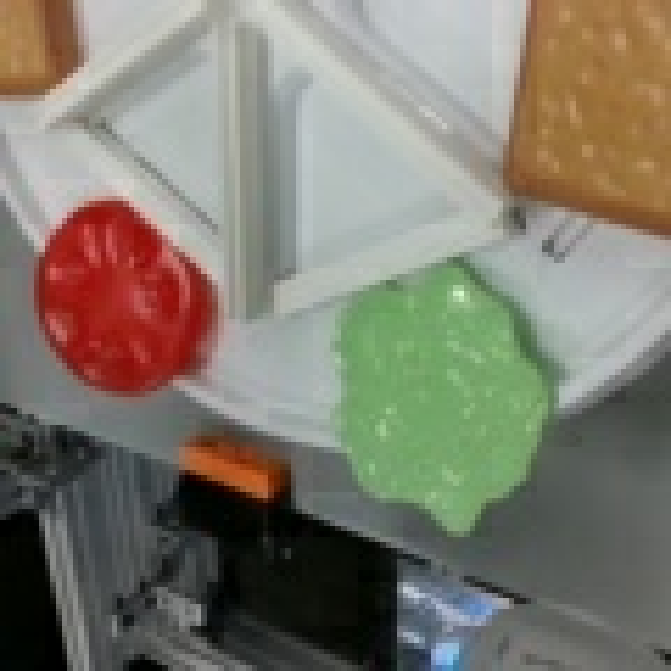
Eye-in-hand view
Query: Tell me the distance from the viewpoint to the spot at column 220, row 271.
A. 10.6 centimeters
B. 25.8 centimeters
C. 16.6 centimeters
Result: B.
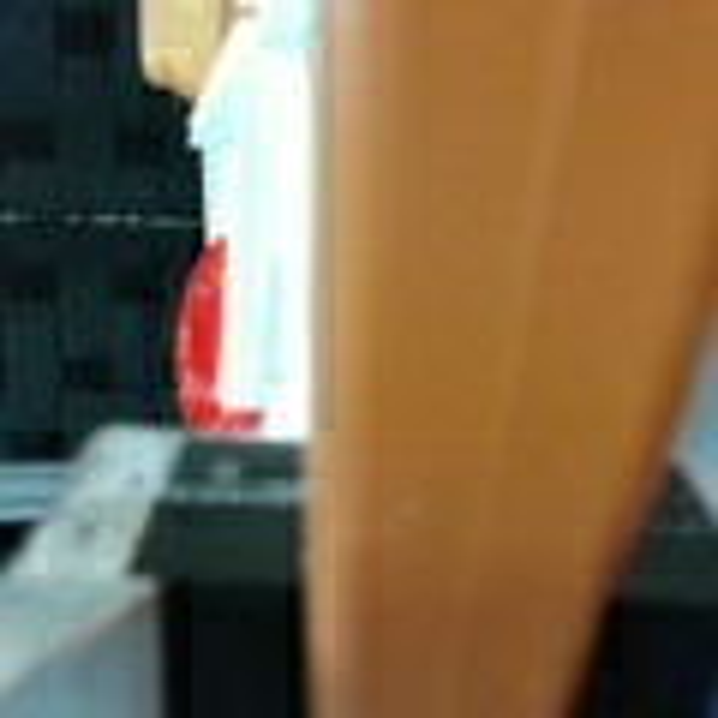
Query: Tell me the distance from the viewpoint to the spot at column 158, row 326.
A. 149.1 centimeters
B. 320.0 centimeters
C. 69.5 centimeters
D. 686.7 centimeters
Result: C.
